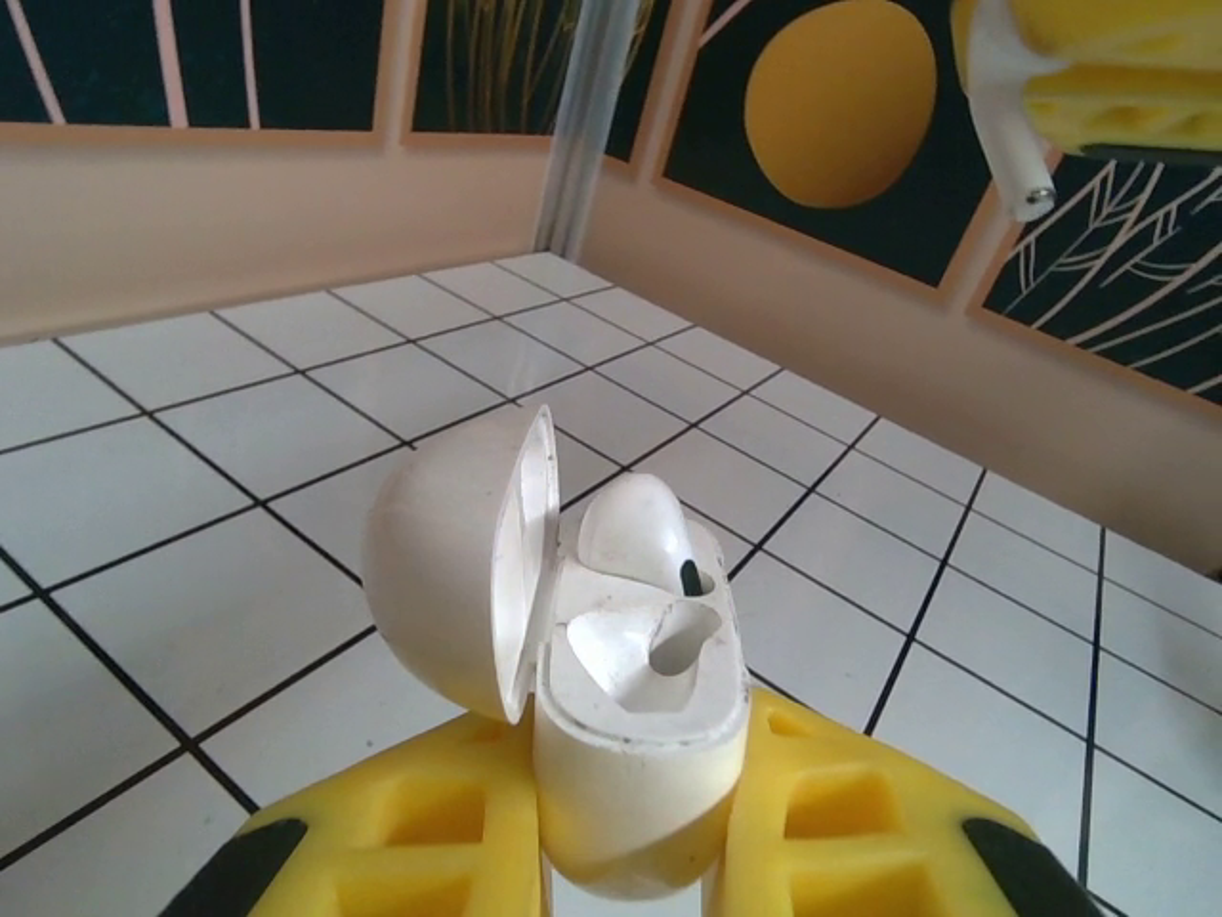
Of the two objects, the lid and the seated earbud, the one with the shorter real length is the seated earbud.
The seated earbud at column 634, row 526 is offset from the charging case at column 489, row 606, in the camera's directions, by 1 inch to the right, 0 inches up and 1 inch forward.
